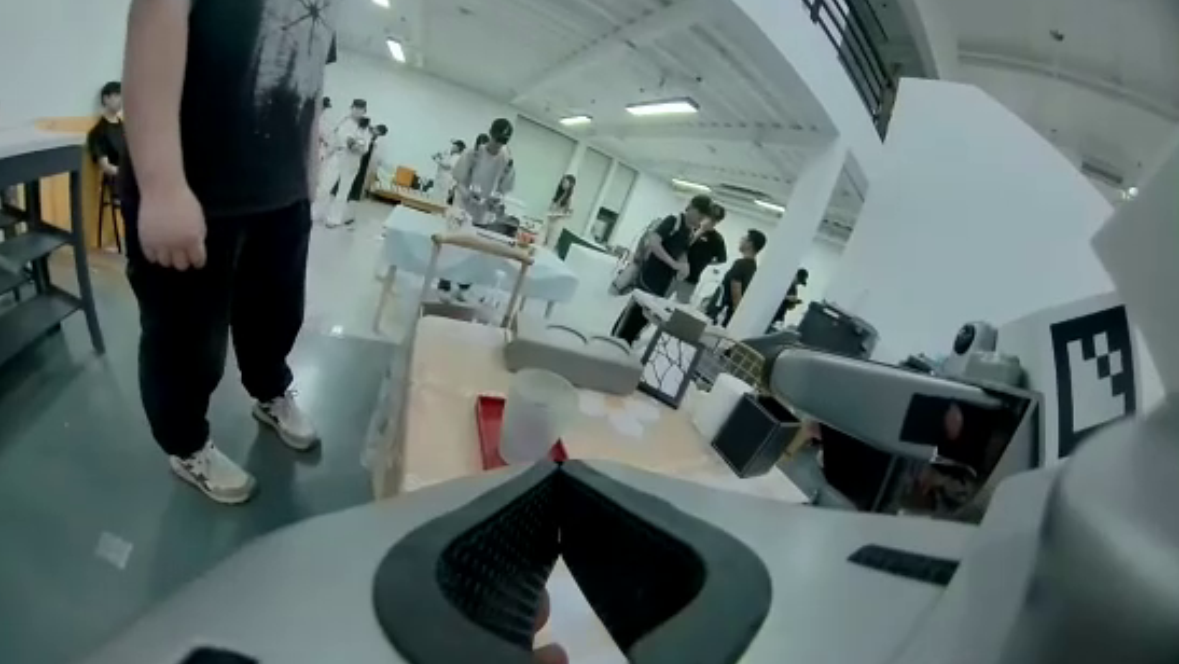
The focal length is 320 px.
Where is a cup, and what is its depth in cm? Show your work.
Pixel: (539, 404)
Edge pixels: (505, 411), (566, 426)
Apparent size = sqrt((566 - 505)^2 + (426 - 411)^2) = 63 px
Real size: about 6.6 cm
Depth = focal length * real size / apparent size = 320 * 6.6 / 63 = 33.5 cm
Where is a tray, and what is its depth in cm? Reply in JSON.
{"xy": [488, 408], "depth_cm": 41.9}
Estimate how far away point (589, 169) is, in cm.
493.9
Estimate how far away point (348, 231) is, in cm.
333.3
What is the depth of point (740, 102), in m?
2.793
